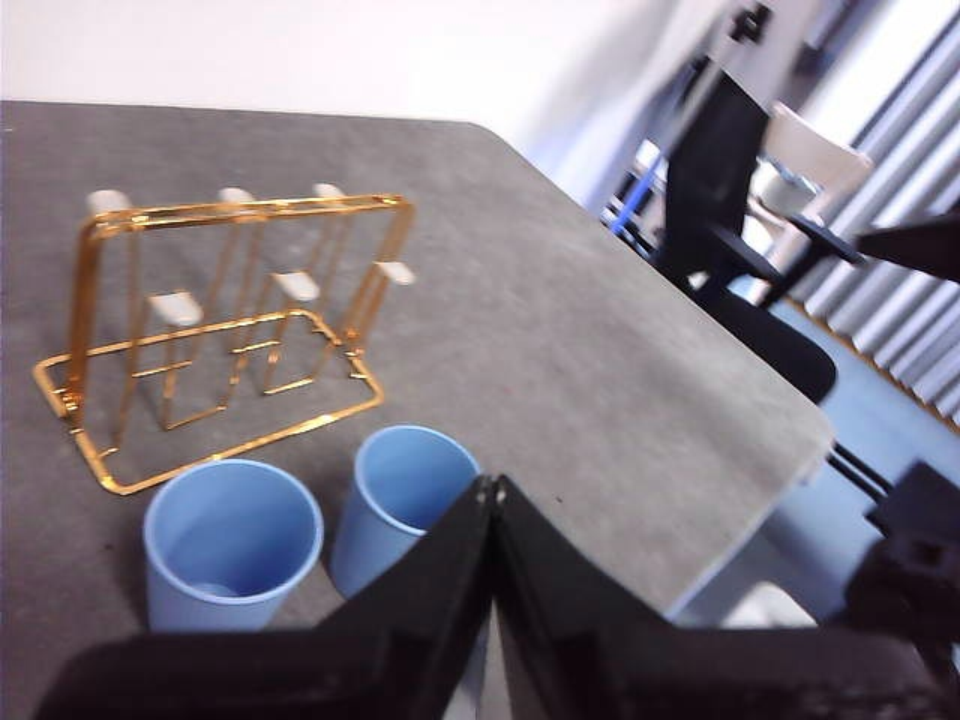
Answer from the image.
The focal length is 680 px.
1. Quick one: is the gripper right or left of the blue cup at pixel x=231, y=528 in the frame?
A: left B: right
B
2. which way from the gold rack at pixel x=135, y=224 is the gripper in the image, left or right?
A: right B: left
A
3. To get to the blue cup at pixel x=231, y=528, does the gold rack at pixel x=135, y=224 need to travel up or down in the frame?
A: down B: up
A
